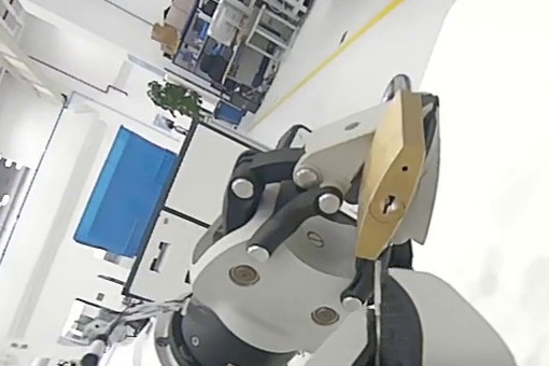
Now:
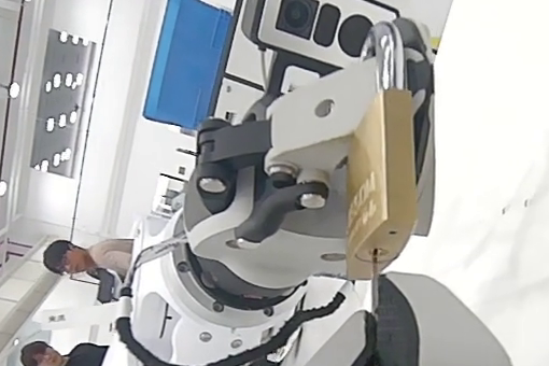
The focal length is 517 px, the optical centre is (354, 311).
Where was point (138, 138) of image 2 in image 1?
[58, 261]
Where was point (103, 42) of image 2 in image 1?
[37, 168]
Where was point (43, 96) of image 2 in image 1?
out of view
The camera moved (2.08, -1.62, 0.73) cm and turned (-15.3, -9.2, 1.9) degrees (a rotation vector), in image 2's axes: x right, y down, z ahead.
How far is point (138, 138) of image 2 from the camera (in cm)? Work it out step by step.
Match in image 1: (58, 261)
Lens distortion: too large to triangulate
Depth ≈ 607.5 cm
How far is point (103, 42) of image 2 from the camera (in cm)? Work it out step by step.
Match in image 1: (37, 168)
Lens distortion: too large to triangulate
Depth ≈ 580.9 cm
